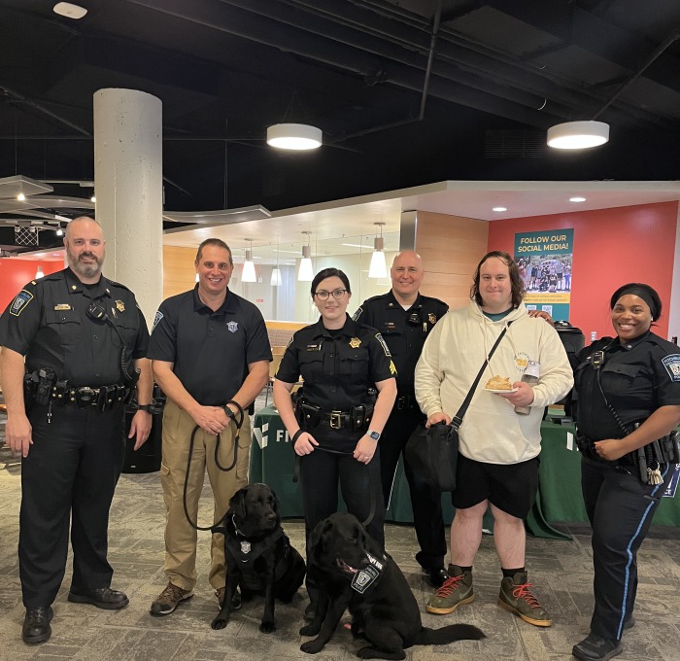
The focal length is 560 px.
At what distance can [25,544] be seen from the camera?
7.86 ft

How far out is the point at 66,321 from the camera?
235 cm

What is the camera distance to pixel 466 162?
20.9ft

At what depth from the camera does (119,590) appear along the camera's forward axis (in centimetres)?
279

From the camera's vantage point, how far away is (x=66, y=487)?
2414mm

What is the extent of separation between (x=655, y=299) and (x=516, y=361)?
606 millimetres

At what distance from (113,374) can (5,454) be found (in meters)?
3.76

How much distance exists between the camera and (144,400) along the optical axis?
2.62 metres

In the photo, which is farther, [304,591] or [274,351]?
[274,351]

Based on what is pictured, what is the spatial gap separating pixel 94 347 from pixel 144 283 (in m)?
2.41

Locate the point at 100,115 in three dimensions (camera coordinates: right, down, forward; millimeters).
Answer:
(-1950, -1752, 4582)

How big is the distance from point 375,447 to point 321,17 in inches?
108

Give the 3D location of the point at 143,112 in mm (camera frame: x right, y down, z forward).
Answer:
(-1613, -1788, 4613)

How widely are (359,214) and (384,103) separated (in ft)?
6.67

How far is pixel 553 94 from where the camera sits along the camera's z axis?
4.69 metres

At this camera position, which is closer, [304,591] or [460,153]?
[304,591]

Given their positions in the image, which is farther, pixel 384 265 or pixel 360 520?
pixel 384 265

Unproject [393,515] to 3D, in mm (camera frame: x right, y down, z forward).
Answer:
(361, 1238, 3766)

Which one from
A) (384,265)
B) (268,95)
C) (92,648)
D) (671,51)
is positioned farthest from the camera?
(384,265)

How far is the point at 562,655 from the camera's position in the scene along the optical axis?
2.35m

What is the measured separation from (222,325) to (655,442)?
6.11 ft

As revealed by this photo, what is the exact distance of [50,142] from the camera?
809 cm

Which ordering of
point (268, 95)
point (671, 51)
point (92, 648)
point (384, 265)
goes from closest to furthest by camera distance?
1. point (92, 648)
2. point (671, 51)
3. point (268, 95)
4. point (384, 265)
